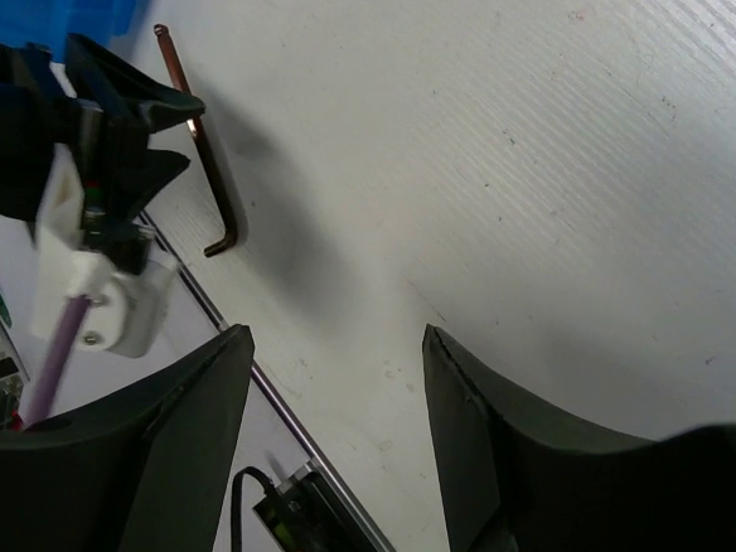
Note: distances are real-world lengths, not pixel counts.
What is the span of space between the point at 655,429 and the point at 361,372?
16.3cm

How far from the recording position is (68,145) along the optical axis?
0.197 metres

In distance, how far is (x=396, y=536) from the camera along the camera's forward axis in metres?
0.334

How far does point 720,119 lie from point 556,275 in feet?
0.274

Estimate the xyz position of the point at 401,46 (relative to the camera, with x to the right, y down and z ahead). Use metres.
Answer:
(0.016, -0.111, 0.239)

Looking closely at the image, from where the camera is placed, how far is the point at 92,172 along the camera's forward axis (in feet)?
0.671

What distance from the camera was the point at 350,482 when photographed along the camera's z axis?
34.7 centimetres

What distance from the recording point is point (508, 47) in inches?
8.32

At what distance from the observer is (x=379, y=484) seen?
330 millimetres

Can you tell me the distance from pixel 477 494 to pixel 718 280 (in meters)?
0.156

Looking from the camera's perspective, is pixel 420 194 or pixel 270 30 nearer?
pixel 420 194

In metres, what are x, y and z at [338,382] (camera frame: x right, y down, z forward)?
(-0.020, 0.071, 0.327)

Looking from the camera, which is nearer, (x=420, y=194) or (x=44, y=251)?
(x=44, y=251)

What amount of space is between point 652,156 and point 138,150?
8.18 inches

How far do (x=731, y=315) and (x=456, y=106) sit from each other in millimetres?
142

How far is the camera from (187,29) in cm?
32.4

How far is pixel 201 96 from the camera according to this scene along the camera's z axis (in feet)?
1.092

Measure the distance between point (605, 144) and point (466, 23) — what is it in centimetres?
8.1

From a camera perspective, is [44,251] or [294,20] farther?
[294,20]

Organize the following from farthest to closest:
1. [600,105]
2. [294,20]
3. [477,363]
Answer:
[294,20]
[600,105]
[477,363]

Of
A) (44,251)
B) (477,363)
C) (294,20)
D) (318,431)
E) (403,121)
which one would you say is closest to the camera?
(477,363)

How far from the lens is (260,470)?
37.8cm

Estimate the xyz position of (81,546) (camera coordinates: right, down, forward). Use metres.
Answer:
(-0.037, 0.035, 0.062)
